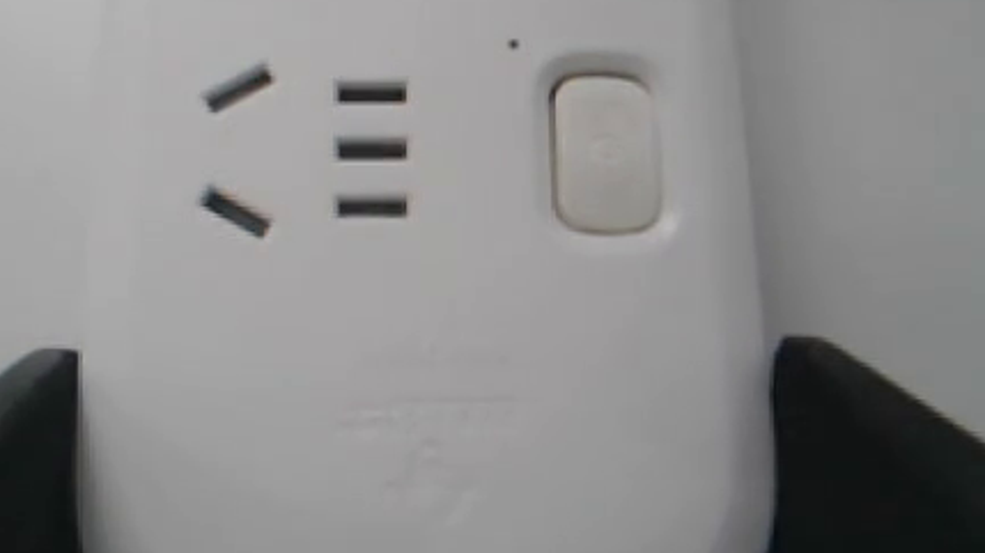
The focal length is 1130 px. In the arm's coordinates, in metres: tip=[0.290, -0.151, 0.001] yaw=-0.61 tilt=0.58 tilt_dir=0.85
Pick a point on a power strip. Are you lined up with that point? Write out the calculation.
Power strip: pixel (421, 363)
Going straight down, the gripper lands at: (431, 472)
Error right in the image ≈ -0.002 m
Error up in the image ≈ 0.010 m
Image right, in the arm's axes = (cos(yaw), sin(yaw)) = (cos(-0.61), sin(-0.61)) = (0.820, -0.573)
Image up, in the arm's axes = (-sin(yaw), cos(yaw)) = (0.573, 0.820)
Move = error right × image right + error up × image up = -0.002 × (0.820, -0.573) + 0.010 × (0.573, 0.820) = (0.004, 0.009) m
Goal = tip + move = (0.290, -0.151) + (0.004, 0.009) = (0.294, -0.142) m
Distance to move = √(0.004² + 0.009²) = 0.010 m
Lined up (within 0.02 m)? 0.010 < 0.02, so yes
